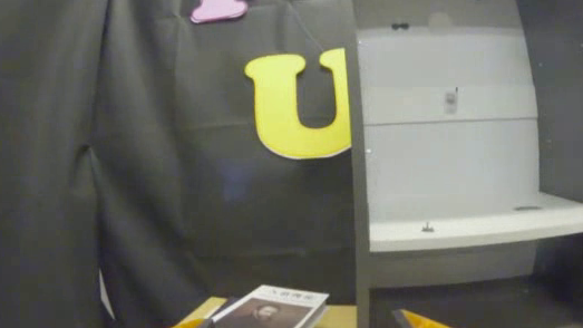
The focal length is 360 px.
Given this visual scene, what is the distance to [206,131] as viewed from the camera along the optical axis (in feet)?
3.28

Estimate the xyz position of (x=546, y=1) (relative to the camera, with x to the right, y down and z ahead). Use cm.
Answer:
(47.5, -34.1, 47.2)

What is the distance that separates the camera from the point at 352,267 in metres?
0.92

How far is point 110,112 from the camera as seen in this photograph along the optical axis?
1003 millimetres

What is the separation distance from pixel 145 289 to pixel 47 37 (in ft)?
3.12

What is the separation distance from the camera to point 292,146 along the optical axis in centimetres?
95.1

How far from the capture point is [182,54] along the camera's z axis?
1.01m

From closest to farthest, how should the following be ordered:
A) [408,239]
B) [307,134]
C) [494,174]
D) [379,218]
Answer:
[408,239], [379,218], [494,174], [307,134]

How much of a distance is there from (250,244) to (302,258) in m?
0.16

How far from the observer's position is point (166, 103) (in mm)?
1034

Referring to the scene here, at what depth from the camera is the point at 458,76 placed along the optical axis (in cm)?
64.9

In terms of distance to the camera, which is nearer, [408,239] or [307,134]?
[408,239]

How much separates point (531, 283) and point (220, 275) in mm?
840

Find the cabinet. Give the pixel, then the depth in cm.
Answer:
(472, 116), 64.6 cm

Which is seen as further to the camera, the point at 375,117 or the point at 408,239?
the point at 375,117

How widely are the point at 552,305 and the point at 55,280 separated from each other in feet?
3.83

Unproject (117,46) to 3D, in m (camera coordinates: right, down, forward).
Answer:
(-0.573, -0.431, 1.009)

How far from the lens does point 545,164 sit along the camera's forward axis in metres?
0.58
